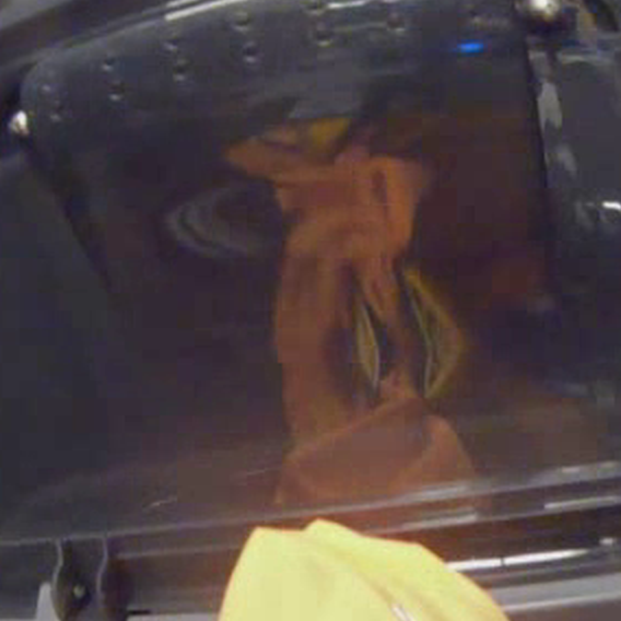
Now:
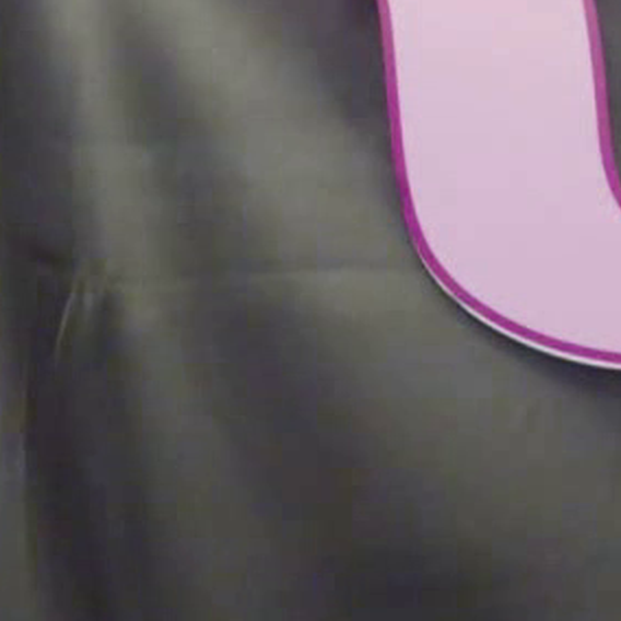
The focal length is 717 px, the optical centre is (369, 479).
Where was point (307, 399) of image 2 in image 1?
out of view
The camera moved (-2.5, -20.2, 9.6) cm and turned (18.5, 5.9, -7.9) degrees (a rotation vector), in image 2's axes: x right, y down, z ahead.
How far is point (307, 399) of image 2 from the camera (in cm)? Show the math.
Same point in image 1: out of view, so can't triangulate
Depth by eye ≈ 33.0 cm
